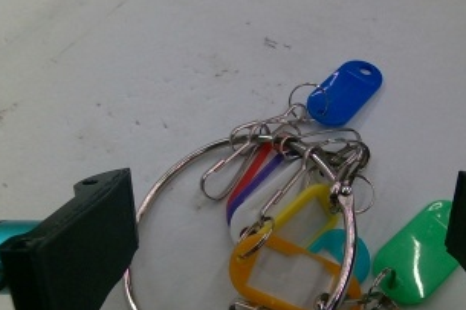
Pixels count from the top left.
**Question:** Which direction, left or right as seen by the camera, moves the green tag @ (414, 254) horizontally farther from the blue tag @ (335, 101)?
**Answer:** right

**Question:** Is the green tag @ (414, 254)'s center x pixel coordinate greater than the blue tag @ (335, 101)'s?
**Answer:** yes

